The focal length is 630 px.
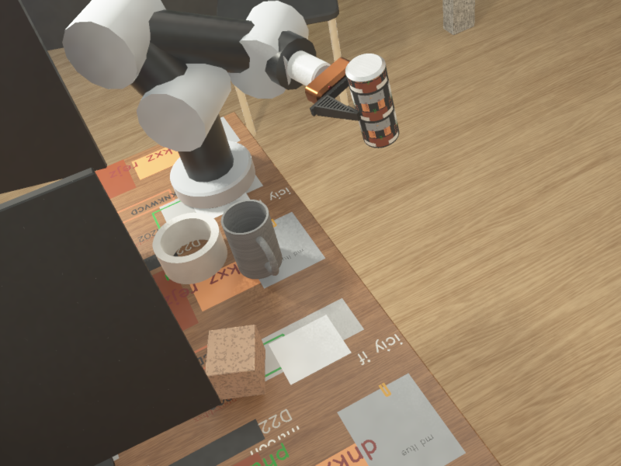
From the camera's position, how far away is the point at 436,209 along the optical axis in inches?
82.09

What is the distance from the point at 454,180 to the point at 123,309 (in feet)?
5.87

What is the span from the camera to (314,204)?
2.20m

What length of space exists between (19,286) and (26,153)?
1.620ft

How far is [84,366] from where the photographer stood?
0.53 meters

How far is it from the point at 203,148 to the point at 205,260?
18.4 centimetres

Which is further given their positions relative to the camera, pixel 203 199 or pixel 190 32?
pixel 203 199

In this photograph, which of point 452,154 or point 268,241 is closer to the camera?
point 268,241

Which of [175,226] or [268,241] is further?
[175,226]

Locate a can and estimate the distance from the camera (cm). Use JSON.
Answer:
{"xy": [372, 99], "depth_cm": 83.4}

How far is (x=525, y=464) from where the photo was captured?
1483 mm

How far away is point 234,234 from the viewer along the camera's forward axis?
844 mm

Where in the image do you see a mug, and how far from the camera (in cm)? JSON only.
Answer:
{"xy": [254, 241], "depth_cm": 85.2}

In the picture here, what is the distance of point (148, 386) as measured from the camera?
584 mm

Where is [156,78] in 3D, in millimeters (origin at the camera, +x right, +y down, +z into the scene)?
(-217, -218, 891)

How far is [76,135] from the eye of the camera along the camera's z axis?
2.885 feet

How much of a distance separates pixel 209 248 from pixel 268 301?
11.4cm

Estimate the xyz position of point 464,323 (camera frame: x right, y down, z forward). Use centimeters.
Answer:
(43.1, 25.3, 177.1)

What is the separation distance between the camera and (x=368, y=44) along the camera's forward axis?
2842mm
